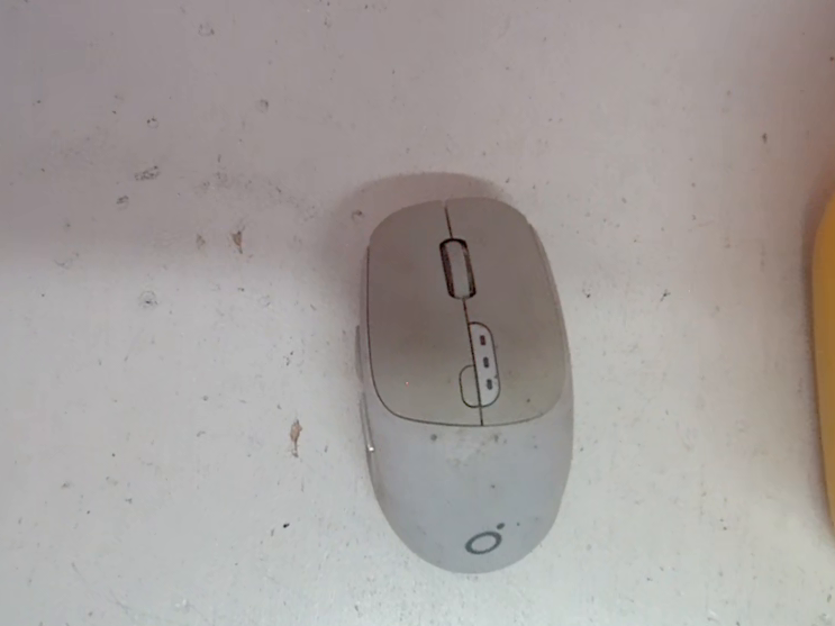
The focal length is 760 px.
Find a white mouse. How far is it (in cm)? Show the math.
Location: (466, 399)
Edge pixels: (363, 392), (570, 378)
Span in pixels = sqrt((570 - 363)^2 + (392 - 378)^2) = 207 px
Real span ≈ 6.0 cm
Depth = focal length * real span / span in pixels = 760 * 6.0 / 207 = 22.0 cm
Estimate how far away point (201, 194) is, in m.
0.247
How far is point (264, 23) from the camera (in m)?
0.247
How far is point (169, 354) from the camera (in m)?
0.247
